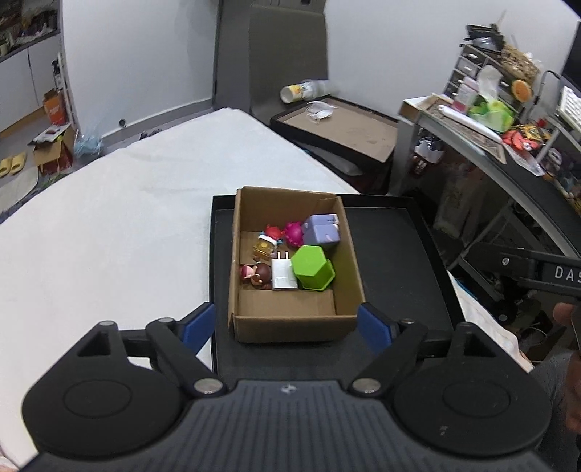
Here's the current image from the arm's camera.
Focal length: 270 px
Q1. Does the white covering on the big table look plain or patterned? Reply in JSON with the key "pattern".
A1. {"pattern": "plain"}

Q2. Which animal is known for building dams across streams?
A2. The beaver

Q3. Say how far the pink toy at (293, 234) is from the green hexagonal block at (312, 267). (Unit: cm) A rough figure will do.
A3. 8 centimeters

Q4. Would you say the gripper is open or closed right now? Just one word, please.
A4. Open

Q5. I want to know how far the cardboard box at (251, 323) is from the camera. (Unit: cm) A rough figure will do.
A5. 29 centimeters

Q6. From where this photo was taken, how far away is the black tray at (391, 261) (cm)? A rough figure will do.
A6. 47 centimeters

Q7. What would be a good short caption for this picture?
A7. Gripper above a box of colorful objects

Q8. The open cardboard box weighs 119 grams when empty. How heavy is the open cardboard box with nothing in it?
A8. 119 grams

